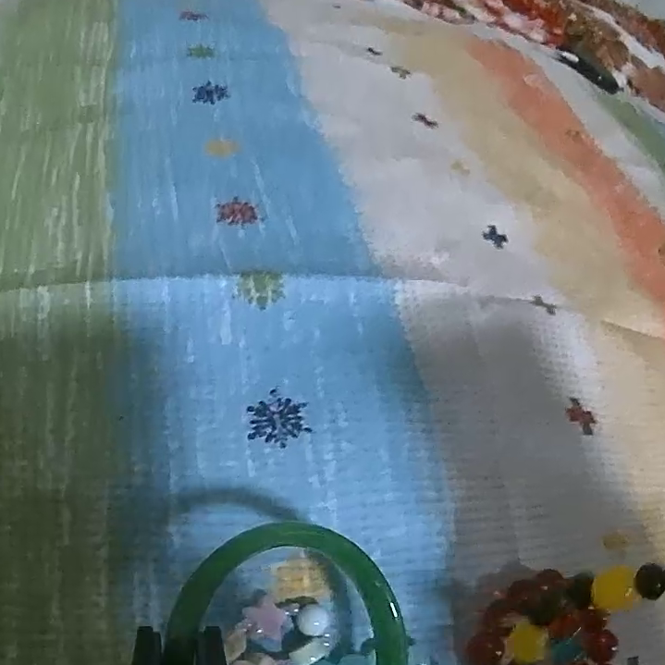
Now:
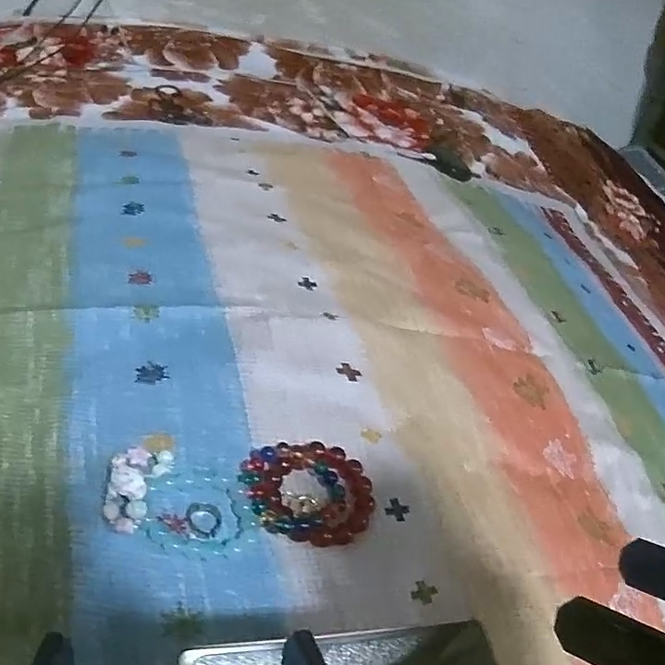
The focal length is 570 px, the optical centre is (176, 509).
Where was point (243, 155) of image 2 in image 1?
[355, 27]
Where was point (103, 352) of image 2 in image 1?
[185, 372]
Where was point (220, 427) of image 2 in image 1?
[405, 543]
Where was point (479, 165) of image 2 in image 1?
[620, 75]
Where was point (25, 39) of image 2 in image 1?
out of view
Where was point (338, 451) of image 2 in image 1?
[580, 585]
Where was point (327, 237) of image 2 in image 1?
[501, 158]
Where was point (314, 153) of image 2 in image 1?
[443, 35]
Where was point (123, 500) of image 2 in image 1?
out of view
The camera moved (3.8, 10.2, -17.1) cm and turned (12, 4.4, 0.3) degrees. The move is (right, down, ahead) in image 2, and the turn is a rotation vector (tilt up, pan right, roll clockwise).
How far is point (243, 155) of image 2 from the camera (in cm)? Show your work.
Match in image 1: (355, 27)
Lens distortion: too large to triangulate
Depth ~ 59.1 cm
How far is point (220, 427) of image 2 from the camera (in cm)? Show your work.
Match in image 1: (405, 543)
Lens distortion: too large to triangulate
Depth ~ 35.5 cm
